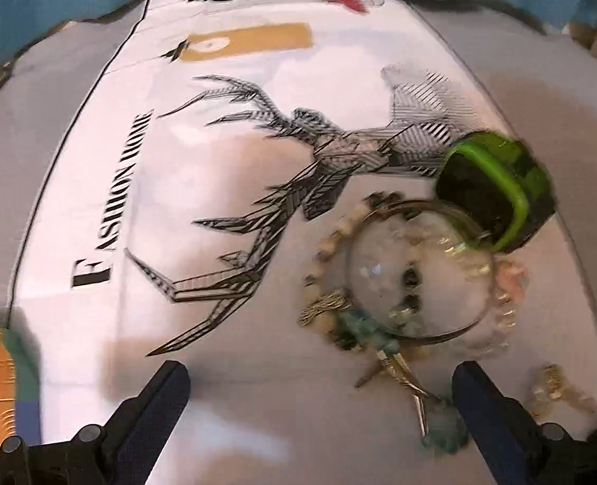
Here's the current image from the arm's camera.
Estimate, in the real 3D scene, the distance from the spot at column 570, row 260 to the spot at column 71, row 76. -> I get 17.3 in.
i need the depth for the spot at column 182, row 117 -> Maybe 7.2 in.
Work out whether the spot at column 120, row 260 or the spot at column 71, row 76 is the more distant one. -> The spot at column 71, row 76, it's more distant.
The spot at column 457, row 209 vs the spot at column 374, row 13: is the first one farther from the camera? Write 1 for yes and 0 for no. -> 0
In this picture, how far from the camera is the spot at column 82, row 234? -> Around 5.7 in.
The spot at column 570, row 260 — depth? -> Somewhere near 5.0 in.
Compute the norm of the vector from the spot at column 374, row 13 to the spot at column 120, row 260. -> It comes to 12.5 in.
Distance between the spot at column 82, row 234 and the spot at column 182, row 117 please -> 3.6 in
